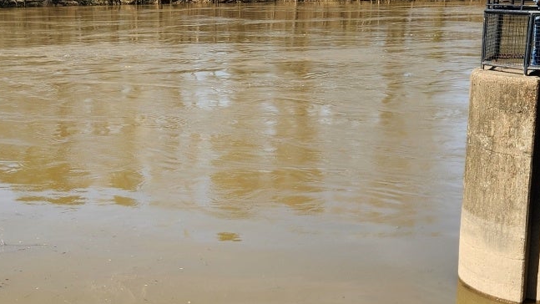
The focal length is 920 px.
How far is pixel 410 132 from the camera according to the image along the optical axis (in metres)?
18.8

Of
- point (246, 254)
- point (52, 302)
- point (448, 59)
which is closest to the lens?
point (52, 302)

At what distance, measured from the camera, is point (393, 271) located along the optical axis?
444 inches

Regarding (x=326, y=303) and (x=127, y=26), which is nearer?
(x=326, y=303)

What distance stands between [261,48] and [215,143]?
17.1 metres

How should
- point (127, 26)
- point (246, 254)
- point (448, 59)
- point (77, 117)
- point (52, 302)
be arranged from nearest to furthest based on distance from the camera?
1. point (52, 302)
2. point (246, 254)
3. point (77, 117)
4. point (448, 59)
5. point (127, 26)

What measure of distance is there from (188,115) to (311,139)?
3.61 meters

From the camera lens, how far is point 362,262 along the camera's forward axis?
452 inches

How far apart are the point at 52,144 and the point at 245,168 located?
167 inches

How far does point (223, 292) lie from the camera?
33.9ft

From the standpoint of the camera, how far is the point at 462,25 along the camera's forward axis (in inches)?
1713

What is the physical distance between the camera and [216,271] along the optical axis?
1099cm

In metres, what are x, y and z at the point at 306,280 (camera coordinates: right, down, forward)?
(0.42, 1.49, 10.81)

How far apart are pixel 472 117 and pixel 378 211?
3.05 m

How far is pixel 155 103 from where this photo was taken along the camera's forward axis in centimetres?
2219

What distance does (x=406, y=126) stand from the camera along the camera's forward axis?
19.4 meters

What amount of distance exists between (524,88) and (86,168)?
8.19 m

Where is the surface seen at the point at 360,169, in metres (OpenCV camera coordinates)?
(1.50, 0.31, 15.86)

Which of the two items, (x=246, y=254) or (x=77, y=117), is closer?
(x=246, y=254)

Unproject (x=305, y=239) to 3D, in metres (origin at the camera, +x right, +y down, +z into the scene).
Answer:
(0.46, 1.15, 12.25)

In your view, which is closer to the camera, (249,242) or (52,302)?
(52,302)

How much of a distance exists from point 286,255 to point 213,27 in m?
34.2

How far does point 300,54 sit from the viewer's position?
32109mm
